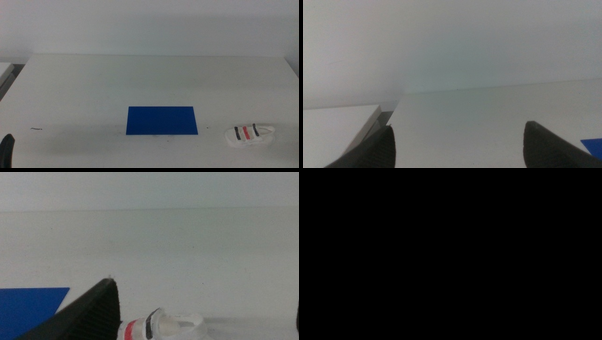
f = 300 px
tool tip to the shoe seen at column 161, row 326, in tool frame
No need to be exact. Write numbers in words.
left three centimetres; down eleven centimetres; forward twelve centimetres
